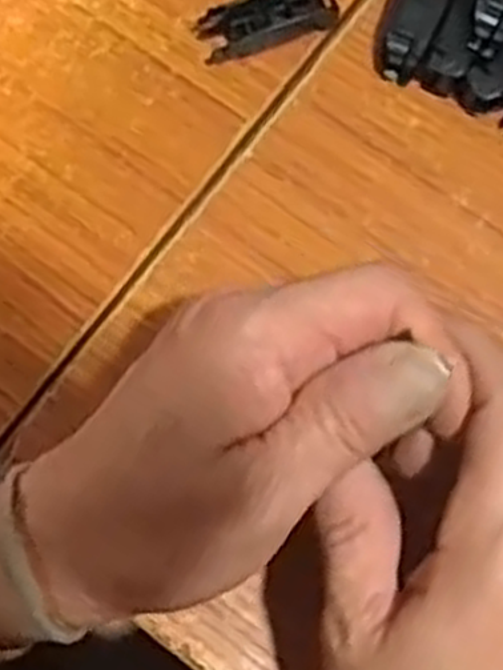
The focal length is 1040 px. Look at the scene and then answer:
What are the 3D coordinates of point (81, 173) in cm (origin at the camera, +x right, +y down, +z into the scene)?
(-6.1, -5.8, 37.2)

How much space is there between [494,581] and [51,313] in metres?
0.179

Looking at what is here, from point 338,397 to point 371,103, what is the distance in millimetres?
161

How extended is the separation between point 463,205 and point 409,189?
2.0 centimetres

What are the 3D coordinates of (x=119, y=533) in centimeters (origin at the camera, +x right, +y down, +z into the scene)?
(-3.2, 4.9, 25.6)

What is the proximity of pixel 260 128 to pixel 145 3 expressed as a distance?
67 millimetres

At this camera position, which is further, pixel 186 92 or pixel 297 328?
pixel 186 92

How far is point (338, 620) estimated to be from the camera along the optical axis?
27.3 centimetres

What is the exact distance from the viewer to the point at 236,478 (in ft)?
0.810

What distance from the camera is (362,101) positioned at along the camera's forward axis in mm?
379

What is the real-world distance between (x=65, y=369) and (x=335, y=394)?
132 millimetres

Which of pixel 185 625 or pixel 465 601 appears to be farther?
pixel 185 625

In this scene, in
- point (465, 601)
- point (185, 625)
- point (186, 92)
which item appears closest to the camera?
point (465, 601)

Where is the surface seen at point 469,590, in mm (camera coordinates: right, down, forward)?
(53, 62, 254)

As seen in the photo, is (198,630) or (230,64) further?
(230,64)

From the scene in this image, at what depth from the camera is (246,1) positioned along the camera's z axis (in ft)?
1.221

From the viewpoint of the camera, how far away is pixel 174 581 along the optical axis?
0.844 feet

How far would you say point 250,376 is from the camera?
10.02 inches

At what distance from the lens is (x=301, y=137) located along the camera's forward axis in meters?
0.375

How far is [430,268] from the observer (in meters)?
0.368

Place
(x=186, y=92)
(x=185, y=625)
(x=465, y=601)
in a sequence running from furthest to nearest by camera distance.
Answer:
(x=186, y=92) → (x=185, y=625) → (x=465, y=601)

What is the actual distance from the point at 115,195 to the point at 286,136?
2.58 inches

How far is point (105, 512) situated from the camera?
25.6 centimetres
